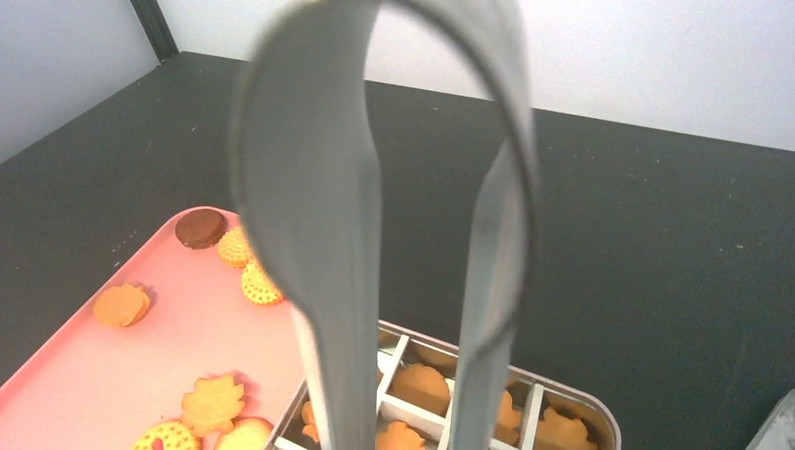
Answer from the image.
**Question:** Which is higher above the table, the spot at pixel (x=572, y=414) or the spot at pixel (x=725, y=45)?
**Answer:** The spot at pixel (x=725, y=45).

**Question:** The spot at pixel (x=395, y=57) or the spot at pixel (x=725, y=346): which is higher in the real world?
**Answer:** The spot at pixel (x=395, y=57).

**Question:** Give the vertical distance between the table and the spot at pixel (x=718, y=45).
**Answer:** 9.9cm.

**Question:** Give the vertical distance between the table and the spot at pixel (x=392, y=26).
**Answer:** 7.6cm.

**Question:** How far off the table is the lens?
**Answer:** 29.9cm.

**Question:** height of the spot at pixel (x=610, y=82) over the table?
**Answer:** 4.2cm.

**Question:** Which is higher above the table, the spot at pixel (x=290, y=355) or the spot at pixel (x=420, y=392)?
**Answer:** The spot at pixel (x=420, y=392).

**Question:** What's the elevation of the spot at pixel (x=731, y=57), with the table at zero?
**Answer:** 8.7cm.

